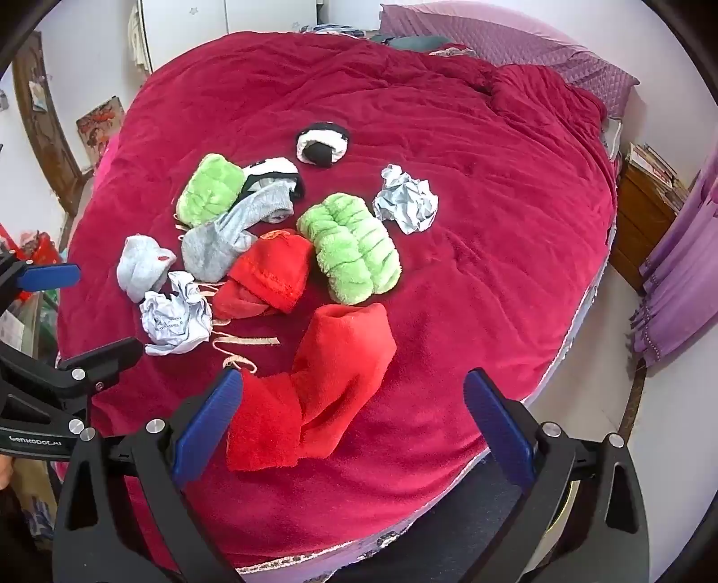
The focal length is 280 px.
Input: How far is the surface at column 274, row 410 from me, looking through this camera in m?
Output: 0.130 m
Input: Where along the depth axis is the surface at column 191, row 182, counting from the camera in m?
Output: 0.237 m
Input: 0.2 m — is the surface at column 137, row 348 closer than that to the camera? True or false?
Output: true
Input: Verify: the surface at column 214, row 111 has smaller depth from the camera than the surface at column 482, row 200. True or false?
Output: false
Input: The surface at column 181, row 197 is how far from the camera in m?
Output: 0.239 m
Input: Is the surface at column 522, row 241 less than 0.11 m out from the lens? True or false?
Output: false
